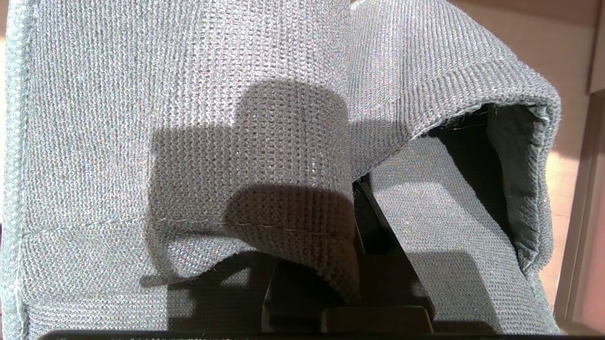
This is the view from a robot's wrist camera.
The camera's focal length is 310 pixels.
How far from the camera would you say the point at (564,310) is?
22.3 inches
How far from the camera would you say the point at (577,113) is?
23.7 inches
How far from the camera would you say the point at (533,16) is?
24.1 inches
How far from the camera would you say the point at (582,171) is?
23.2 inches
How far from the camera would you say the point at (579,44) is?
24.0 inches
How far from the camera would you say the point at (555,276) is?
22.9 inches
